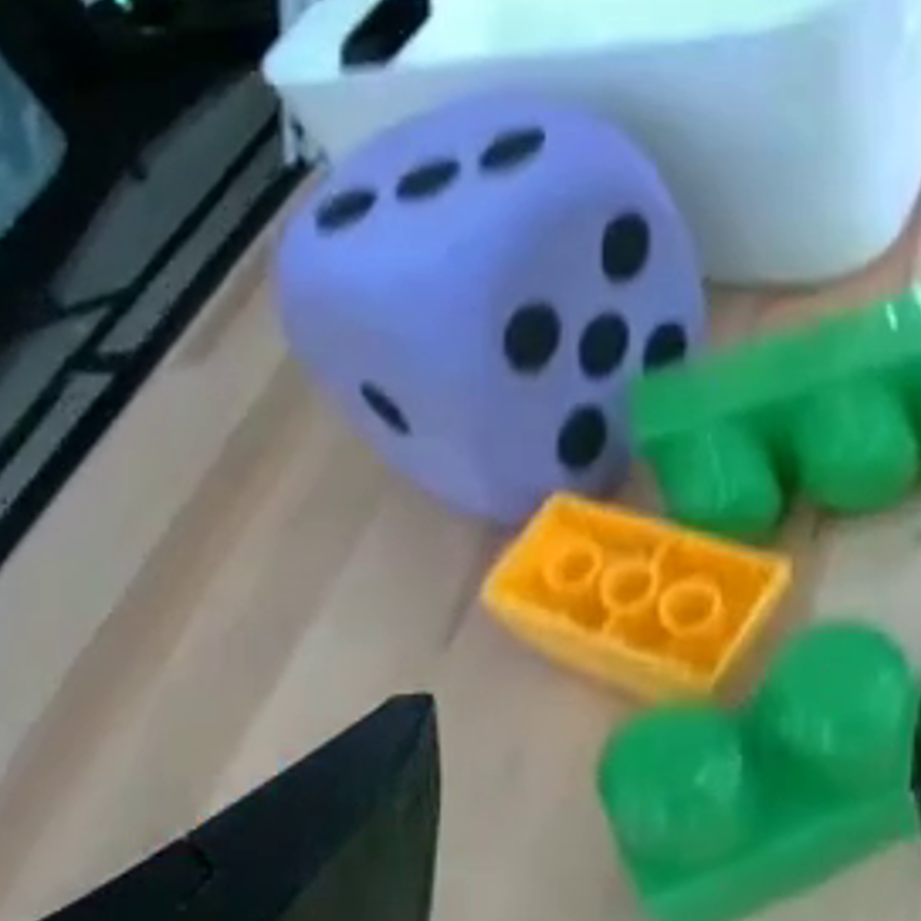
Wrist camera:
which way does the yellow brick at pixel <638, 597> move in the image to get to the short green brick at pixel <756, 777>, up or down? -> down
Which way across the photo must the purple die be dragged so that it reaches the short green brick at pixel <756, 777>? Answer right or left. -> right
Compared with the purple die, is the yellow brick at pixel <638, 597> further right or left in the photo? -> right
